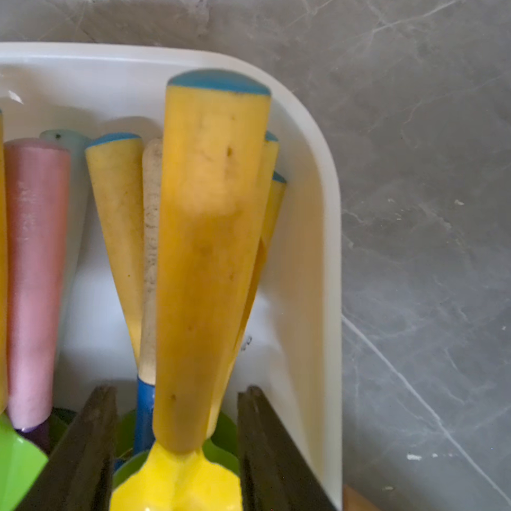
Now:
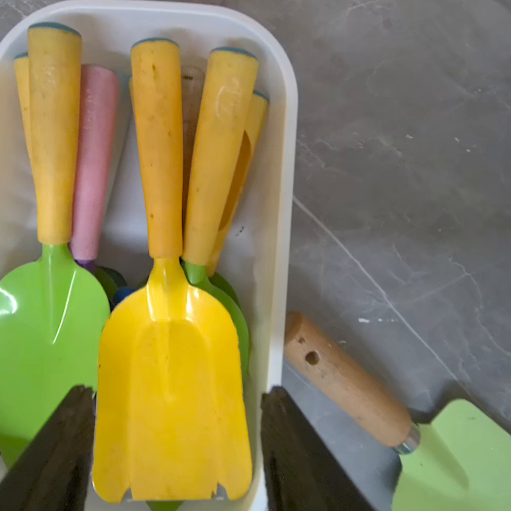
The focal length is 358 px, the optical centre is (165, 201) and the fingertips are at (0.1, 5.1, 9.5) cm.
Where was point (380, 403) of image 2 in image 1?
out of view
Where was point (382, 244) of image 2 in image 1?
[431, 350]
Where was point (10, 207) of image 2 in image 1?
out of view
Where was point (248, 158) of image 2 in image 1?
[262, 264]
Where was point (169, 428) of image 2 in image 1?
out of view
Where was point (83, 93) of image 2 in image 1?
[13, 191]
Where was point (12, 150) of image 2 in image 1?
out of view
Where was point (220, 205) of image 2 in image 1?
[227, 349]
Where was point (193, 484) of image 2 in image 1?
out of view
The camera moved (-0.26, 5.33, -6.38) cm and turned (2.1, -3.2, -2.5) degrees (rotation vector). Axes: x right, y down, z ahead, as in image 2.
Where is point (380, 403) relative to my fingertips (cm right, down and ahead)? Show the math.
Match in image 1: out of view, so can't triangulate
Depth: about 18.6 cm
Right of the camera: about 11.2 cm
Down from the camera: about 9.8 cm
From the fingertips = (right, down, depth) - fingertips = (11.2, 9.8, 18.6) - (0.1, 5.1, 9.5) = (11.1, 4.7, 9.1) cm
Between the fingers? no
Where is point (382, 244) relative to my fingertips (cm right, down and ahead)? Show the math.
Match in image 1: (431, 350)
Lens distortion: small
Without the rotation = (431, 350) rotated by (-2.1, 3.2, 2.5) degrees = (461, 386)
Disparity in y = 386 - 244 = 142 px
Pixels from centre = 386 - 201 = 185 px
Depth = (focal length * move down - pixels from centre * move ahead) / disparity = (358 * 5.33 - 185 * (-6.38)) / 142 = (1908.14 - (-1180.3)) / 142 = 3088.44 / 142 = 21.7 cm
Right of the camera: about 13.1 cm
Down from the camera: about 2.4 cm
From the fingertips = (right, down, depth) - fingertips = (13.1, 2.4, 21.7) - (0.1, 5.1, 9.5) = (13.0, -2.7, 12.2) cm
Between the fingers? no
